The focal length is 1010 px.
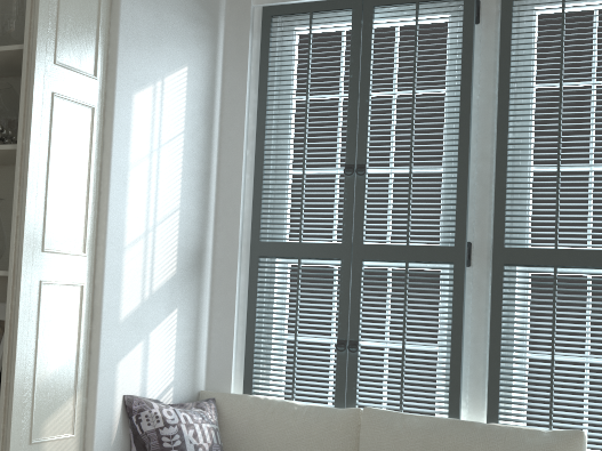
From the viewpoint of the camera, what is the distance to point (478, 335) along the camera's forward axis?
147 inches

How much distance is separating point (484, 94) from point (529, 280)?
2.29ft

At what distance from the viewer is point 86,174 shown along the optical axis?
338cm

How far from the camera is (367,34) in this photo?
3.96 metres

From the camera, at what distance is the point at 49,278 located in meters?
3.19

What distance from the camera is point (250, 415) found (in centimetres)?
390

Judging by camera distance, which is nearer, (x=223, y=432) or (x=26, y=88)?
(x=26, y=88)

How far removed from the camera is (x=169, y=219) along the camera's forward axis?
3.82 meters

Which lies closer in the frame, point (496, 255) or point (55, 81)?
point (55, 81)

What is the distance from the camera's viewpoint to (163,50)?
148 inches

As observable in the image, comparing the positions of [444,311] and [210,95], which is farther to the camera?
[210,95]

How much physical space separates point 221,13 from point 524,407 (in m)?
1.95

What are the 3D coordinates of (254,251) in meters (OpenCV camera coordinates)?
(-0.19, 0.11, 4.06)

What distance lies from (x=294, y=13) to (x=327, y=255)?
3.24 feet

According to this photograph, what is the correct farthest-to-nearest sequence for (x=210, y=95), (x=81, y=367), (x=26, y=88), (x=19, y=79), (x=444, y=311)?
1. (x=210, y=95)
2. (x=444, y=311)
3. (x=19, y=79)
4. (x=81, y=367)
5. (x=26, y=88)

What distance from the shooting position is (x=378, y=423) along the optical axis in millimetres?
3717

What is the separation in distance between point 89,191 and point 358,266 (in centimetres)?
109

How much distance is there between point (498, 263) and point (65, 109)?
161cm

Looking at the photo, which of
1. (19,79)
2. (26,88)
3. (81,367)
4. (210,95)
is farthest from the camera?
(210,95)

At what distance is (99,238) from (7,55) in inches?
27.1

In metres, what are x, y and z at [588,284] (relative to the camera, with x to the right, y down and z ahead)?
(0.97, 0.20, 3.57)

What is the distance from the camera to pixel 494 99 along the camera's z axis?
12.5 feet

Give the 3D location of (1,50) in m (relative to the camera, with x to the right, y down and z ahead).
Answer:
(-0.98, -0.57, 3.23)
